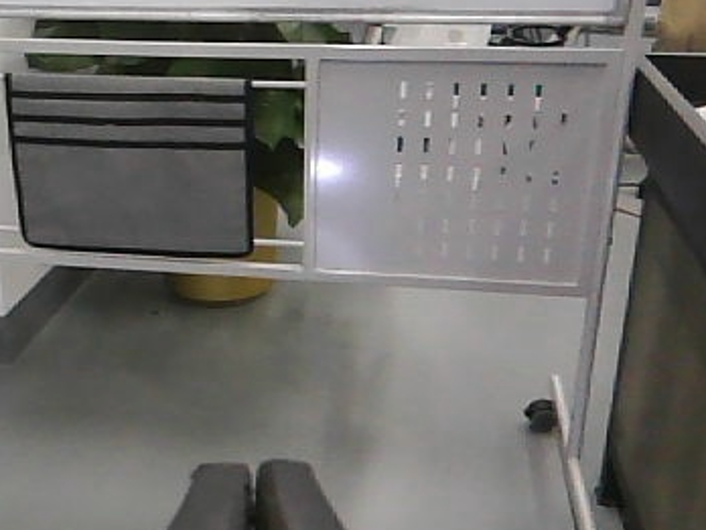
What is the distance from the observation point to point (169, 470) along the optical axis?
1.811m

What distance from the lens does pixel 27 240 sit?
5.475 feet

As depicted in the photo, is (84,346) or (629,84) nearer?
(629,84)

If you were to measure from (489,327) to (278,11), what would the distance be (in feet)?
3.865

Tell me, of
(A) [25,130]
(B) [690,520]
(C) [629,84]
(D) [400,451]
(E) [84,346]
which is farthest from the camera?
(E) [84,346]

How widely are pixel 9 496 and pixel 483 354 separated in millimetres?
1094

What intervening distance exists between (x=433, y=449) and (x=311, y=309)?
0.688 m

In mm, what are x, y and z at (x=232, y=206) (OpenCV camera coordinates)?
(-194, -95, 1607)

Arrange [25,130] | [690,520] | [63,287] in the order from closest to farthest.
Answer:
[690,520] → [25,130] → [63,287]

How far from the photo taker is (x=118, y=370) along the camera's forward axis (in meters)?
2.161

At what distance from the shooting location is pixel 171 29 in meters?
1.670

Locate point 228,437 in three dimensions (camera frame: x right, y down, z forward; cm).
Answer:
(-24.1, 33.5, 192.5)

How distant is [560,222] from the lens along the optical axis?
1586mm

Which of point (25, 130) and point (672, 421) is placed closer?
point (672, 421)

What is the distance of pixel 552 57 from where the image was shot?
148.6 centimetres

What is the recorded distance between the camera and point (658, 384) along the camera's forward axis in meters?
1.447

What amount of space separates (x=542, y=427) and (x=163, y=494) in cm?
74.8

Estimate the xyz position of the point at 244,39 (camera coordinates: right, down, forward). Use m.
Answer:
(-0.183, -0.378, 1.685)

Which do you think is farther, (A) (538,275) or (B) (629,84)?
(A) (538,275)

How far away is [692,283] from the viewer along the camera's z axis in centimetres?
132.0

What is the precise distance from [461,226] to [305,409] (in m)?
0.620

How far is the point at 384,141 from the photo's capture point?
1.563 m

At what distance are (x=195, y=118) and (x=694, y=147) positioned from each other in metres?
0.740
